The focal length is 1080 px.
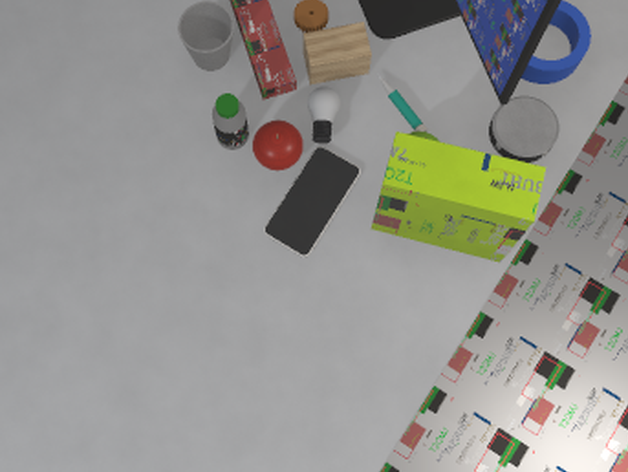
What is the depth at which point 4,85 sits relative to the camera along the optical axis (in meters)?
1.509

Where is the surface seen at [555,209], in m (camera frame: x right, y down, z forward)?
(0.446, -0.052, 2.108)

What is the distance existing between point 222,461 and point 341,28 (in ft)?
1.935

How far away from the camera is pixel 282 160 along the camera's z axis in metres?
1.434

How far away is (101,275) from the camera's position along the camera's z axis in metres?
1.446

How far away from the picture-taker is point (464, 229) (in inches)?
53.23

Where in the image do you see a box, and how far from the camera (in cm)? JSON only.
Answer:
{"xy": [456, 196], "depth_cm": 125.2}

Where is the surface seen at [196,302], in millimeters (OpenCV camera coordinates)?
(-155, 89, 1440)

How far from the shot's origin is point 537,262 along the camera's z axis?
208.4 cm

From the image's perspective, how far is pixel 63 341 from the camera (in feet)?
4.673

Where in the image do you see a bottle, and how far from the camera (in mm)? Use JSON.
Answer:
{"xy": [229, 121], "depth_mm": 1395}

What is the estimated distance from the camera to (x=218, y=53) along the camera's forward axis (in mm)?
1445

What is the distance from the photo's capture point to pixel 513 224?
1.278 meters
